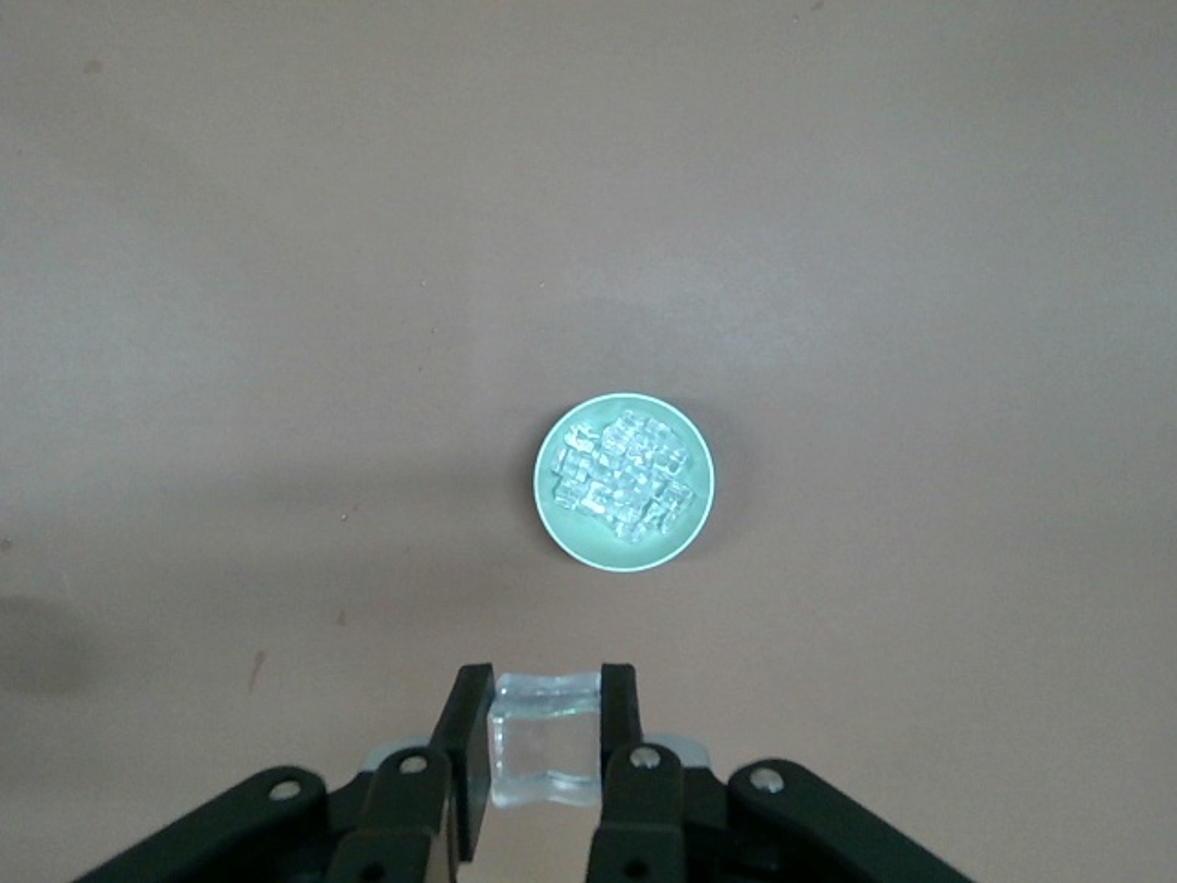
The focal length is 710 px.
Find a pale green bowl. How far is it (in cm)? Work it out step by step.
Location: (582, 534)
Edges: (534, 482), (714, 482)
Size in the image = 714 - 534 = 180 px
True size ≈ 13.6 cm
Depth = focal length · true size / size in the image = 710 · 13.6 / 180 = 53.6 cm
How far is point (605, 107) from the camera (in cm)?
55.7
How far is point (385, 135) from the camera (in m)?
0.557
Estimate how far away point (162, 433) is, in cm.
57.7
